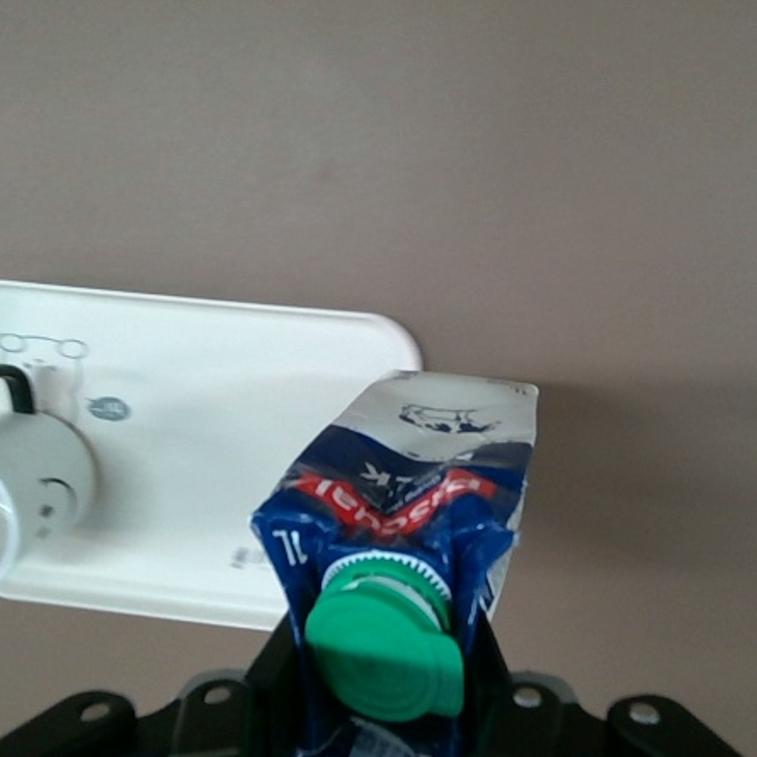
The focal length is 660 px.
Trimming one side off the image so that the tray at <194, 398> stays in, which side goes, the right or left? right
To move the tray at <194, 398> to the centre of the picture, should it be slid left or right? right
